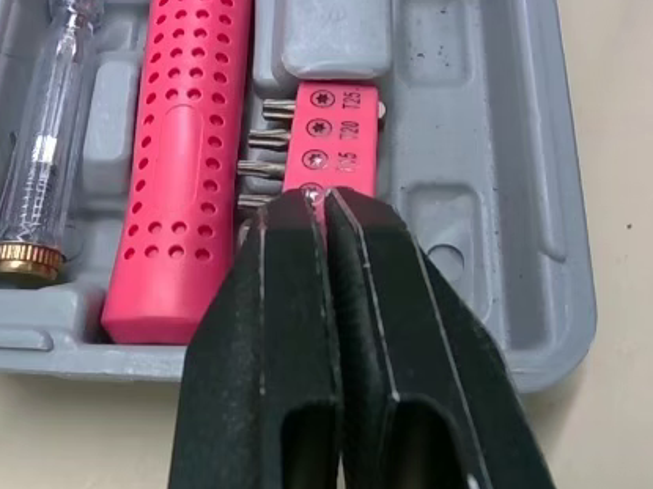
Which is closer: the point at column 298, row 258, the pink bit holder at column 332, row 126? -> point at column 298, row 258
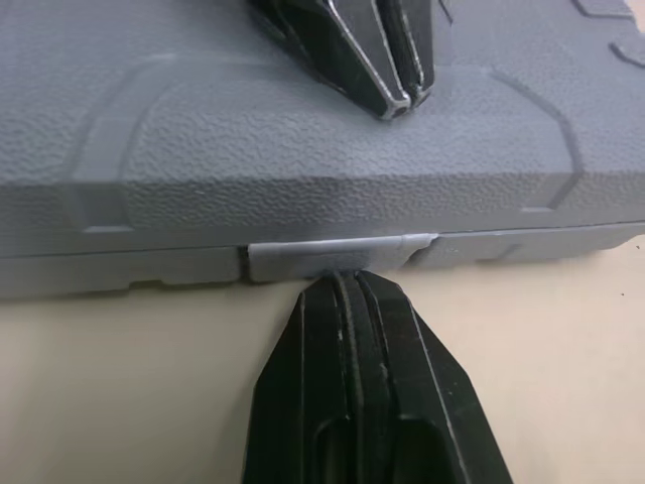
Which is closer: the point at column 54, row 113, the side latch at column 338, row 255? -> point at column 54, row 113
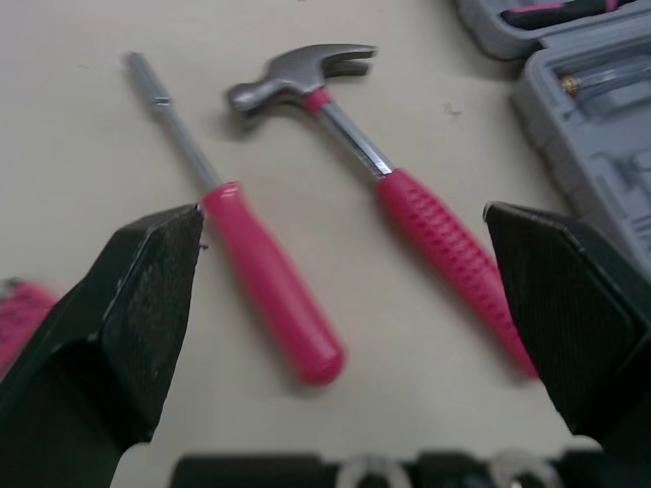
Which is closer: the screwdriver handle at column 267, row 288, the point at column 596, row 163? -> screwdriver handle at column 267, row 288
